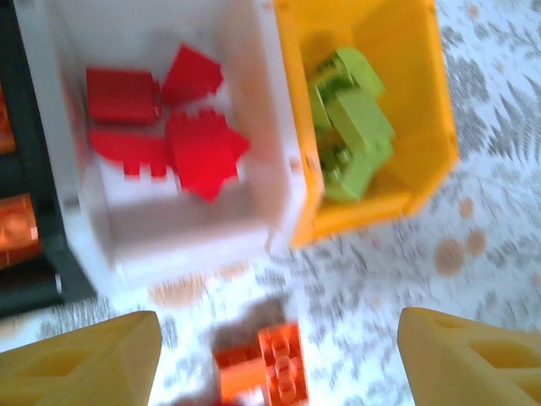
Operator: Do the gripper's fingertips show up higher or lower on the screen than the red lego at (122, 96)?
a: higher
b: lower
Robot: b
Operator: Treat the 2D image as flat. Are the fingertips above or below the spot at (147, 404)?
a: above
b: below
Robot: a
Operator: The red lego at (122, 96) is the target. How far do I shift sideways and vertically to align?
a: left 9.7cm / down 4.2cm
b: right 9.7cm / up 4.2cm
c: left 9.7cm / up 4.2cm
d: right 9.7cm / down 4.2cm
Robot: c
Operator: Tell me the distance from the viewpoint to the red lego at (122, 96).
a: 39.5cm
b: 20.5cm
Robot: b
